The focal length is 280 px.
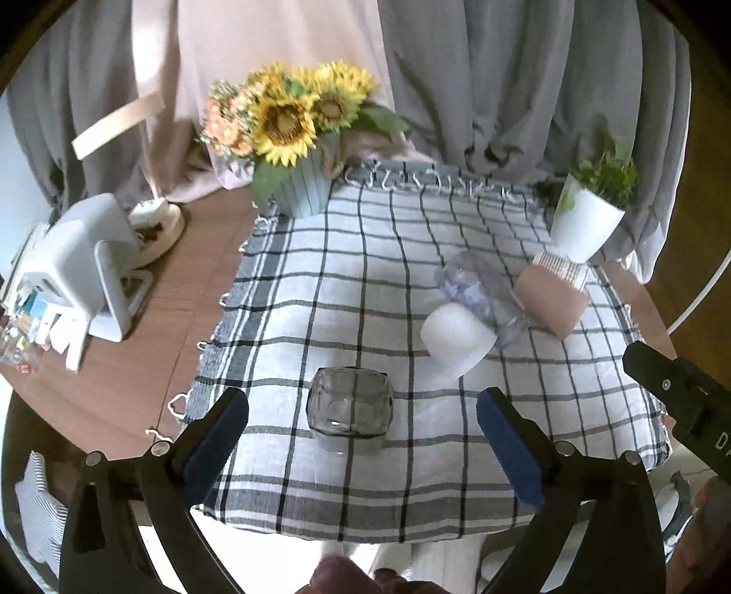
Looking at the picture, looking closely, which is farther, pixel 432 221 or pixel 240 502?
pixel 432 221

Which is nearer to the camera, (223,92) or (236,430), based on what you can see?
(236,430)

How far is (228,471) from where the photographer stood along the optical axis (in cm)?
22.7

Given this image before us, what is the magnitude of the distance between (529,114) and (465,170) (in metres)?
0.203

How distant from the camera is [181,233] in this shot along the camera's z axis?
1.515 ft

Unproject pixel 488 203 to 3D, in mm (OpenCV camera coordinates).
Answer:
(273, -231, 533)

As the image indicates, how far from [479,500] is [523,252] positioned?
413mm

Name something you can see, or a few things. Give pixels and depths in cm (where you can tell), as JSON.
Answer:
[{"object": "checked cloth", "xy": [320, 293], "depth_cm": 36.6}, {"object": "sunflower pot", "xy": [293, 137], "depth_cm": 29.0}, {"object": "white appliance", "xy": [87, 270]}, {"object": "clear smoky glass cup", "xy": [350, 407]}]

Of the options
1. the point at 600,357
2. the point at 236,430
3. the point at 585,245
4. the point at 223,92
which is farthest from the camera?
the point at 585,245

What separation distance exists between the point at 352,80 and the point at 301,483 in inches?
20.46

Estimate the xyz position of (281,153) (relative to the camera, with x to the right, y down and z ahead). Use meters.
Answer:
(-0.101, -0.195, 0.301)

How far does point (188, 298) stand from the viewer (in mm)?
364

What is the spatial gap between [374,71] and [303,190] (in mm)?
266

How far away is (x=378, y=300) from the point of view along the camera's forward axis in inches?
14.32

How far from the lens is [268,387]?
28.7 centimetres

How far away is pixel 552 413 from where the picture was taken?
269 millimetres

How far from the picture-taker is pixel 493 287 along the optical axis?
11.80 inches

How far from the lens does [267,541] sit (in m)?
0.192
